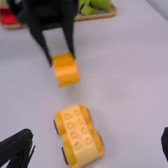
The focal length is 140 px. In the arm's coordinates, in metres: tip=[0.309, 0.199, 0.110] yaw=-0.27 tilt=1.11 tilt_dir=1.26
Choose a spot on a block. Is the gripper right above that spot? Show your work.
Block: at (65, 70)
Going straight down, the gripper lands at: (91, 163)
Offset right in the image ≈ -0.042 m
Offset up in the image ≈ 0.106 m
Image right, in the arm's axes = (cos(yaw), sin(yaw)) = (cos(-0.27), sin(-0.27)) = (0.964, -0.267)
Image up, in the arm's axes = (-sin(yaw), cos(yaw)) = (0.267, 0.964)
Move = offset right × image right + offset up × image up = -0.042 × (0.964, -0.267) + 0.106 × (0.267, 0.964) = (-0.012, 0.113) m
Goal = tip + move = (0.309, 0.199) + (-0.012, 0.113) = (0.297, 0.312) m
Length of the move = √((-0.012)² + 0.113²) = 0.114 m
Lined up (within 0.02 m)? 0.114 ≥ 0.02, so no
